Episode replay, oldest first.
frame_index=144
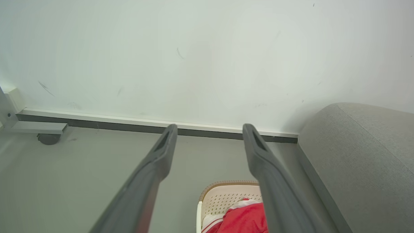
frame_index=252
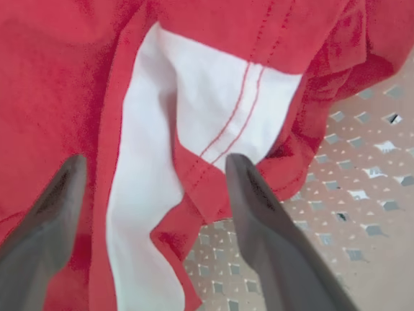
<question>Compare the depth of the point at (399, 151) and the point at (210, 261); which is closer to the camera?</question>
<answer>point at (399, 151)</answer>
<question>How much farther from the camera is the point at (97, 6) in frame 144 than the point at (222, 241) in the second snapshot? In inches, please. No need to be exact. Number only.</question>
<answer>11</answer>
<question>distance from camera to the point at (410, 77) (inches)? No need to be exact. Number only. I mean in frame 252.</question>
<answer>6</answer>
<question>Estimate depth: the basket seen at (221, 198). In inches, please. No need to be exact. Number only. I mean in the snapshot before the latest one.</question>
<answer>19</answer>
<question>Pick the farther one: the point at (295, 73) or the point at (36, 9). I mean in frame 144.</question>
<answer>point at (295, 73)</answer>
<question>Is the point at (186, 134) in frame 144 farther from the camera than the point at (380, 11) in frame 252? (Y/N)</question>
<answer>Y</answer>
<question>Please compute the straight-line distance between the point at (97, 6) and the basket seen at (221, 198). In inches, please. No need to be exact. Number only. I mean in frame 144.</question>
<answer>26</answer>
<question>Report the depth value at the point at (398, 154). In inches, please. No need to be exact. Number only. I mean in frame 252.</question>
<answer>6</answer>
